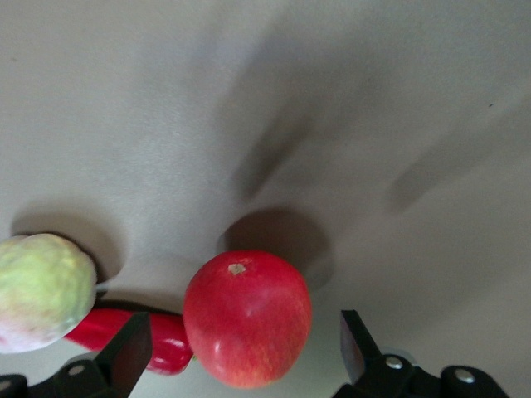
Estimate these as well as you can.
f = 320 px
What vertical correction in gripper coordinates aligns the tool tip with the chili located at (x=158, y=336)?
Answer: The gripper's vertical error to the chili located at (x=158, y=336), expressed in its own frame, is 48 mm down.
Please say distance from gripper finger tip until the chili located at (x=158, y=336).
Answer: The gap between the jaw tips and the chili located at (x=158, y=336) is about 107 mm.
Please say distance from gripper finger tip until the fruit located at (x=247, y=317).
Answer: The gap between the jaw tips and the fruit located at (x=247, y=317) is about 8 mm.
